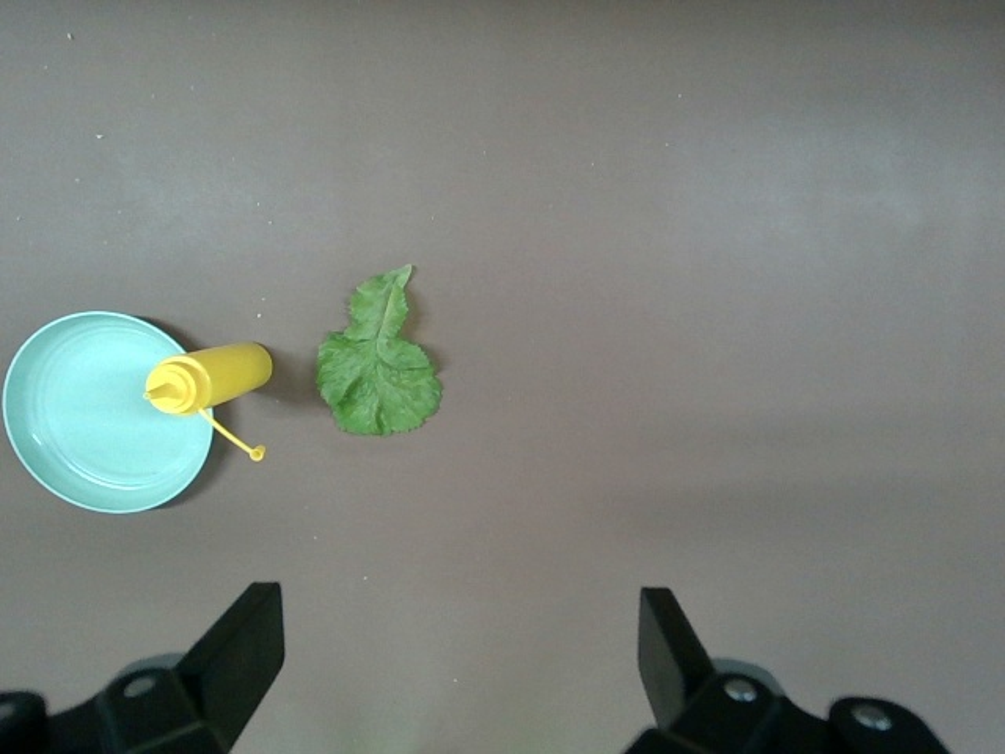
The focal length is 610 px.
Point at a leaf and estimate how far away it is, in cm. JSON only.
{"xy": [379, 385], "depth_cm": 59.9}
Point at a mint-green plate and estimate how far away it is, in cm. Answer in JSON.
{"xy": [85, 432], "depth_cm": 60.2}
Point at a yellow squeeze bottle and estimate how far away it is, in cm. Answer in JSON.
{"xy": [190, 384], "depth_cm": 45.3}
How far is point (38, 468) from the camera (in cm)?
59.0
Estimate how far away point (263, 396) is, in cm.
60.8
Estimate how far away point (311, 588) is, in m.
0.640
